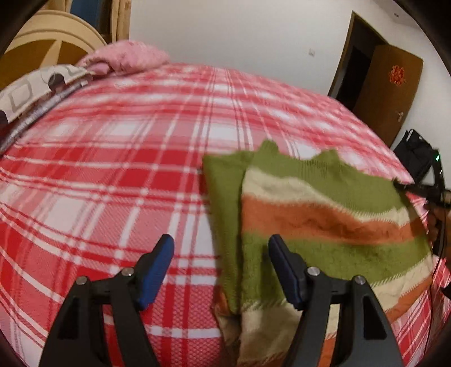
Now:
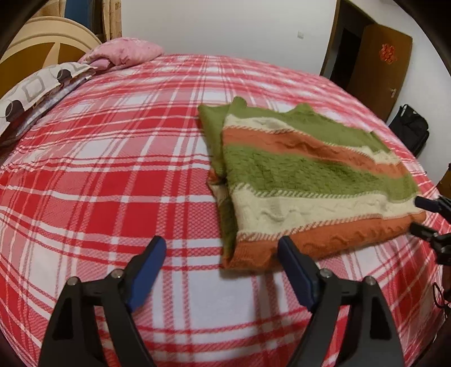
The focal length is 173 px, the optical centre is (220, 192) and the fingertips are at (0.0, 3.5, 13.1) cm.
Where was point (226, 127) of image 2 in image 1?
[245, 201]
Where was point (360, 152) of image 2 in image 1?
[391, 219]
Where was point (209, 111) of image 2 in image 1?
[217, 166]
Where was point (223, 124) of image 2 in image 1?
[240, 196]
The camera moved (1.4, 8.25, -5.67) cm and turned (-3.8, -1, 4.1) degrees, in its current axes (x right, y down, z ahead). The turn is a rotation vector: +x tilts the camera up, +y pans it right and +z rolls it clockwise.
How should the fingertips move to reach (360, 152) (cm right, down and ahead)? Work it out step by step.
In image 1: (391, 219)
Lens distortion: too large to triangulate
Depth ≈ 20.4 cm
Right of the camera ≈ 22.8 cm
Down from the camera ≈ -6.5 cm
Offset = (right, down, depth) − fingertips = (22.8, -6.5, 20.4) − (0.0, 3.5, 13.1) = (22.8, -10.0, 7.3) cm
Would the fingertips close on that exact spot? no
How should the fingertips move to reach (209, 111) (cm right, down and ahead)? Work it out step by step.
In image 1: (217, 166)
Lens distortion: too large to triangulate
Depth ≈ 23.2 cm
Right of the camera ≈ -1.6 cm
Down from the camera ≈ -11.8 cm
Offset = (right, down, depth) − fingertips = (-1.6, -11.8, 23.2) − (0.0, 3.5, 13.1) = (-1.6, -15.3, 10.1) cm
Would the fingertips close on that exact spot? no
